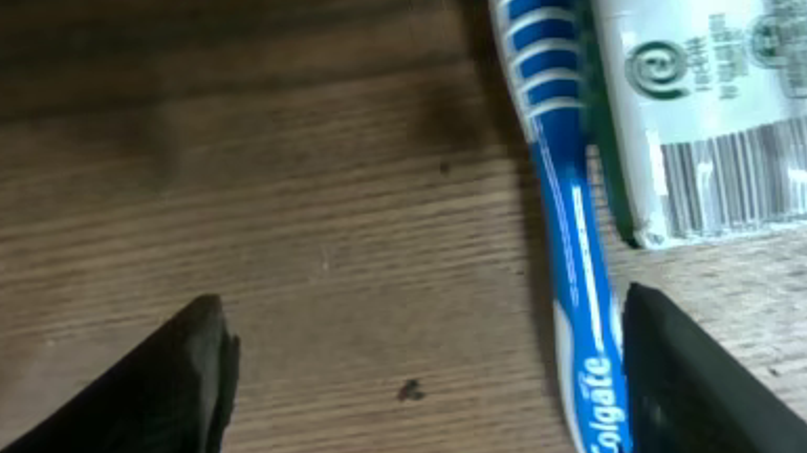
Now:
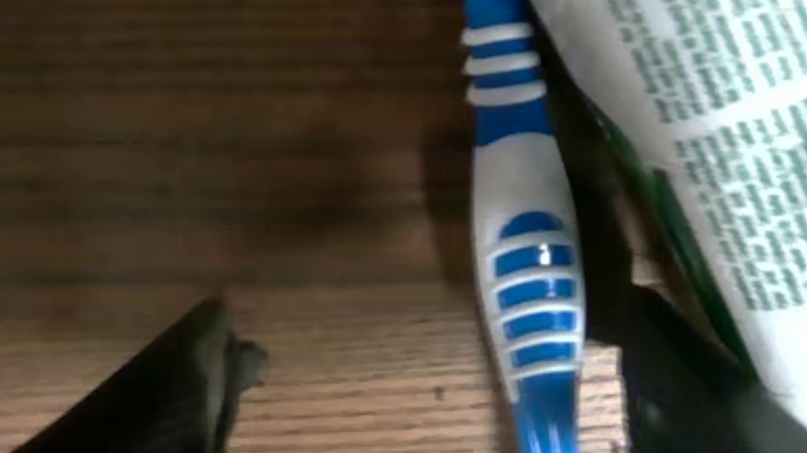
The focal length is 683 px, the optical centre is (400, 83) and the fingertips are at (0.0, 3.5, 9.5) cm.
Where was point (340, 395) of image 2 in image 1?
[363, 179]
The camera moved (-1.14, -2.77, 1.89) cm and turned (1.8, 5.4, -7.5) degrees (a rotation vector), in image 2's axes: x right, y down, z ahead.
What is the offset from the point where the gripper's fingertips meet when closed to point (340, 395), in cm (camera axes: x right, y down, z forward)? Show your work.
Same point in image 1: (363, 179)
Lens distortion: small
With the camera's turn undone = (363, 179) rotated by (-1.8, -5.4, 7.5) degrees = (284, 192)
Disparity in y = 192 - 395 = -203 px
Pixels from centre = 192 - 83 = 109 px
Depth = (focal length * move down - pixels from centre * move ahead) / disparity = (683 * (-2.77) - 109 * 1.89) / (-203) = (-1891.91 - 206.01) / (-203) = -2097.92 / (-203) = 10.3 cm
Right of the camera = (x - centre x) * depth / focal length = (340 - 400) * 10.3 / 683 = -0.9 cm
Down from the camera = (y - centre y) * depth / focal length = (395 - 83) * 10.3 / 683 = 4.7 cm
From the fingertips = (right, down, depth) - fingertips = (-0.9, 4.7, 10.3) - (0.0, 3.5, 9.5) = (-0.9, 1.2, 0.8) cm
Between the fingers? maybe
